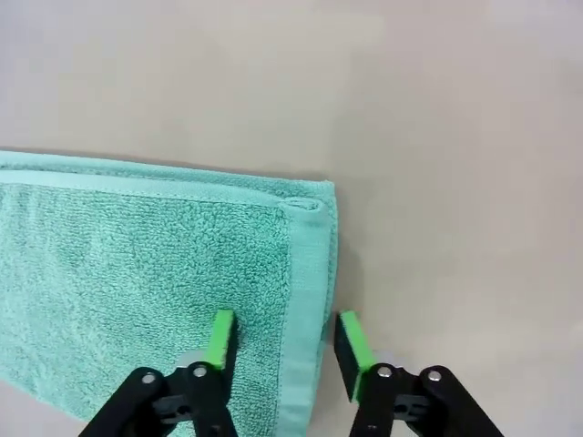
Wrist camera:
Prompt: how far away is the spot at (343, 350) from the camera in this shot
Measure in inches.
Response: The depth is 4.6 inches.

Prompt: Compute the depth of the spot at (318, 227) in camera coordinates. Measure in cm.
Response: The camera is 13.5 centimeters from the spot at (318, 227).

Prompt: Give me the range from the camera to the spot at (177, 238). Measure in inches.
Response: Depth: 5.6 inches.

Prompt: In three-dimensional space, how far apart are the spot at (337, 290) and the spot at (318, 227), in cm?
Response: About 3.2 centimeters, straight-line.

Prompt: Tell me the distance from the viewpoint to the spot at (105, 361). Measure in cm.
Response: Somewhere near 16.4 centimeters.

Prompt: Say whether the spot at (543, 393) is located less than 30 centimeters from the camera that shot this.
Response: Yes

